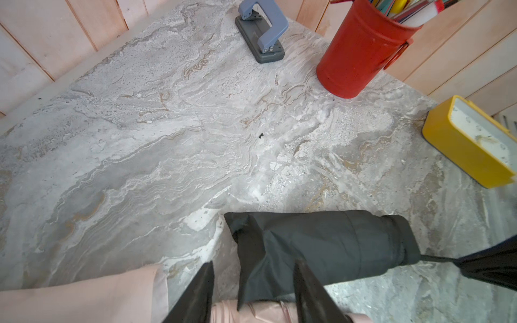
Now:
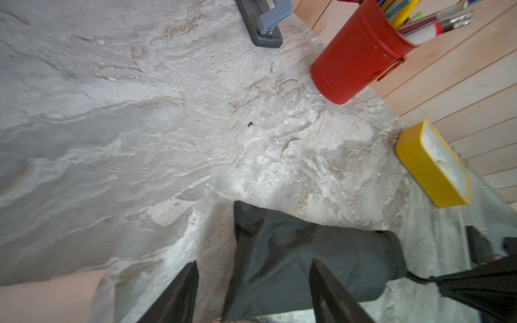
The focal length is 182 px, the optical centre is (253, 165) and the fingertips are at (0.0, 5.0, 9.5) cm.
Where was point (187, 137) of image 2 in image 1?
[208, 157]
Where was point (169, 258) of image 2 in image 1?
[204, 256]
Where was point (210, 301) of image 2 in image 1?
[236, 289]
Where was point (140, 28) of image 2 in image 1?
[164, 76]
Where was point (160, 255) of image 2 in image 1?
[197, 254]
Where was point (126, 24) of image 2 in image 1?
[154, 76]
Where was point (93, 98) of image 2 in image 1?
[138, 139]
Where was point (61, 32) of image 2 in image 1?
[113, 95]
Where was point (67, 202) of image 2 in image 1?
[130, 218]
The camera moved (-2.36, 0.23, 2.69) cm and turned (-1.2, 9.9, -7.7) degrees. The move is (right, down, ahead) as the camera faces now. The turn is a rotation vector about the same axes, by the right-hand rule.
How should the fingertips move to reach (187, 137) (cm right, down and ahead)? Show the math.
Match in image 1: (208, 157)
Lens distortion: small
With the camera's turn undone = (208, 157) rotated by (1.2, -9.9, 7.7) degrees = (175, 144)
Shift in x = 175 - 187 = -12 px
Pixels from centre = 175 - 253 = -78 px
Depth = (focal length * move right - pixels from centre * move ahead) / shift = (182 * (-2.36) - (-78) * 2.69) / (-12) = (-429.52 - (-209.82)) / (-12) = -219.7 / (-12) = 18.3 cm
Right of the camera ≈ -6.7 cm
Down from the camera ≈ -2.6 cm
From the fingertips = (right, down, depth) - fingertips = (-6.7, -2.6, 18.3) - (0.0, 5.0, 9.5) = (-6.7, -7.6, 8.8) cm
Between the fingers? no
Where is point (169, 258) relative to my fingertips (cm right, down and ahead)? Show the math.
Match in image 1: (204, 256)
Lens distortion: small, but non-square pixels can throw off triangulation
Depth by eye ≈ 14.6 cm
Right of the camera ≈ -6.8 cm
Down from the camera ≈ 7.0 cm
From the fingertips = (right, down, depth) - fingertips = (-6.8, 7.0, 14.6) - (0.0, 5.0, 9.5) = (-6.8, 2.0, 5.1) cm
Between the fingers? no
